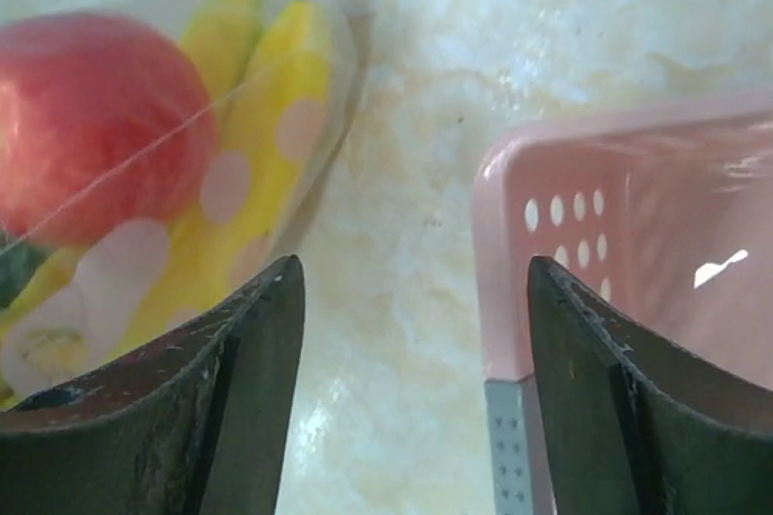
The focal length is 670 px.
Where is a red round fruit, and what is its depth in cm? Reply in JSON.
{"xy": [76, 121], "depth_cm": 19.1}
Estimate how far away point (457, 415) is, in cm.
27.8
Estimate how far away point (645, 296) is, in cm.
23.4
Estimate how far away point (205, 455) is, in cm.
8.0
